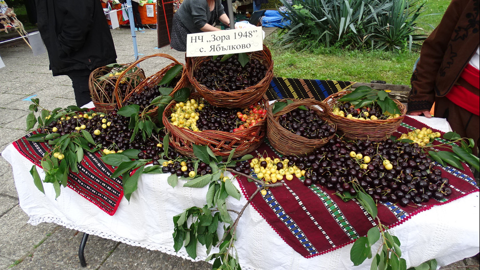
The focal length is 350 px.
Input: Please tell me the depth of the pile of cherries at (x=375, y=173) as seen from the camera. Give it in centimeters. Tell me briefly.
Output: Estimated at 101.1 cm.
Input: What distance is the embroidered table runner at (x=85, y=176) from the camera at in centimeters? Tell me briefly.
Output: The embroidered table runner at (x=85, y=176) sits about 124.9 cm away.
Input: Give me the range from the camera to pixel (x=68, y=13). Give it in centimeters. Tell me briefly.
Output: Its depth is about 172.2 cm.
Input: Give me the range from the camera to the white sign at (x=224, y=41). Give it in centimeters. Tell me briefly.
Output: The camera is 120.0 cm from the white sign at (x=224, y=41).
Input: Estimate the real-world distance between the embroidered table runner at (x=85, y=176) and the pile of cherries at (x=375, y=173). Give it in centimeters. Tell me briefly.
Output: Best guess: 98.4 cm.
